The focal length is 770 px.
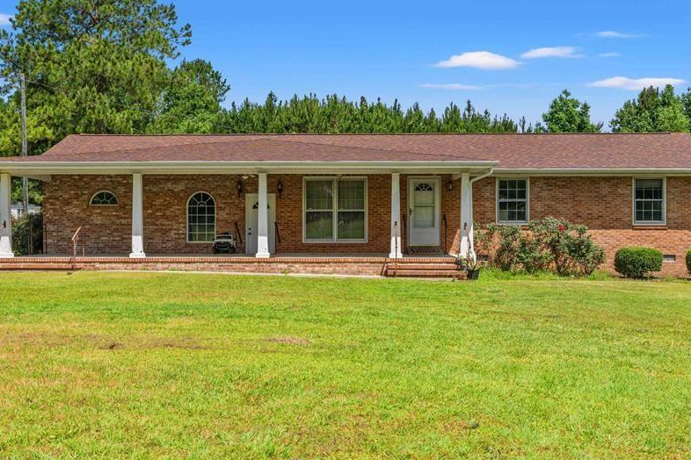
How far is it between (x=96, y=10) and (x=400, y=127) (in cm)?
1637

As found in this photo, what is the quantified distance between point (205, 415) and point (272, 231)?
15.6m

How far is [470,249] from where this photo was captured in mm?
19432

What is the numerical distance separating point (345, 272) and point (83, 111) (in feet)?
61.8

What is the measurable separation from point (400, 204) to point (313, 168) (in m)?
3.38

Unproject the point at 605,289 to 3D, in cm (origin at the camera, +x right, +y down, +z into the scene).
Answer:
(561, 128, 1659)

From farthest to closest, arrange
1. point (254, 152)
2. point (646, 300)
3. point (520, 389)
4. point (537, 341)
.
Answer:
point (254, 152), point (646, 300), point (537, 341), point (520, 389)

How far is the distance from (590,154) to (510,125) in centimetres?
1926

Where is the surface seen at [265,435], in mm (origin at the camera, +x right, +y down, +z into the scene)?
(-568, 1471, 5506)

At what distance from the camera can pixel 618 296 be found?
1497 centimetres

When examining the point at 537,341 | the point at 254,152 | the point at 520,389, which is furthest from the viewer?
the point at 254,152

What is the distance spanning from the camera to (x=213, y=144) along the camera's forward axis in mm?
21834

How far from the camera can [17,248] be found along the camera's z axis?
22939mm

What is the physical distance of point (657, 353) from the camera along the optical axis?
8.68 m

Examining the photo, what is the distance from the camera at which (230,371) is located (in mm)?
7395

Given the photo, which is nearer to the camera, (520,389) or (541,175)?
(520,389)

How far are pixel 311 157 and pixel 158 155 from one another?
13.2ft

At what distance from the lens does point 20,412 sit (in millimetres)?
6017

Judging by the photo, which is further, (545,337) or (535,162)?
(535,162)

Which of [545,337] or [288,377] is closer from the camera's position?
[288,377]

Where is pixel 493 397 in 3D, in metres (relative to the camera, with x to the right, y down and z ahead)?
(1.27, 1.44, 6.60)

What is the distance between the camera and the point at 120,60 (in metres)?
35.2

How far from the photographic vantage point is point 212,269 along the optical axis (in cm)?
1900
